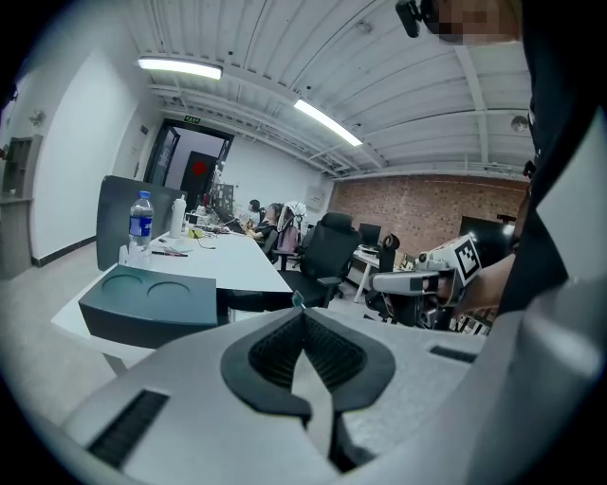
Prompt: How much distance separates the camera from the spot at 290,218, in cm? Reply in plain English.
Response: The depth of the spot at 290,218 is 175.6 centimetres.

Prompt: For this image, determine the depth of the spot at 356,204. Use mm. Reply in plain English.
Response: The estimated depth of the spot at 356,204 from the camera is 3466 millimetres.

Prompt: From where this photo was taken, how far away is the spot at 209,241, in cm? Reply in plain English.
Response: The spot at 209,241 lies at roughly 77.0 centimetres from the camera.

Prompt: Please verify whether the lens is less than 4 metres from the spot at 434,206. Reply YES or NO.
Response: YES

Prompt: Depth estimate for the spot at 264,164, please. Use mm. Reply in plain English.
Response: The spot at 264,164 sits 3474 millimetres from the camera.

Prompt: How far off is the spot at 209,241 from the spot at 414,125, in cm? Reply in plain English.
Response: Straight-line distance, the spot at 414,125 to the spot at 209,241: 296.0 centimetres.

